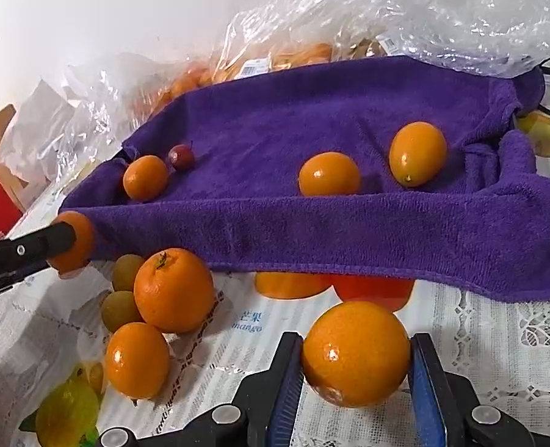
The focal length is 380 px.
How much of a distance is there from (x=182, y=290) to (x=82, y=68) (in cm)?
39.6

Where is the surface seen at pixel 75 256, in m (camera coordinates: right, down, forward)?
(-0.133, 0.019, 0.224)

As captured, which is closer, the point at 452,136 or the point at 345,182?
the point at 345,182

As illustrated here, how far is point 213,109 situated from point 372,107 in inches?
6.90

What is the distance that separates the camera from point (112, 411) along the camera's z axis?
6.37 inches

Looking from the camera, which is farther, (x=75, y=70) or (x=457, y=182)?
(x=75, y=70)

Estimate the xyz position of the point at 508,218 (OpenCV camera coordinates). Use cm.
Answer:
(8.8, -0.3, 12.3)

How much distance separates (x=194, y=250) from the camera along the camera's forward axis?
0.705ft

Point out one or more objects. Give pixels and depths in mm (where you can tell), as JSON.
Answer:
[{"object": "small red fruit", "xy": [181, 157], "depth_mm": 312}, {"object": "purple towel", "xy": [348, 150]}]

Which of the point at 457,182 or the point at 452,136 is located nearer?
the point at 457,182

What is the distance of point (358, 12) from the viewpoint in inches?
14.49

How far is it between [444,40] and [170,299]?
28.8 cm

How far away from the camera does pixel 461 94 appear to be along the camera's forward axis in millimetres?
251

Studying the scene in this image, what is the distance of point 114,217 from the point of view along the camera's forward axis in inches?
9.43

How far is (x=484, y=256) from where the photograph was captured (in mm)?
132

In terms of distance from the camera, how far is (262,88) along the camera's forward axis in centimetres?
36.6

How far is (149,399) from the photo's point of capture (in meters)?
0.162

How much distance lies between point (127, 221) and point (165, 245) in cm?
3.4
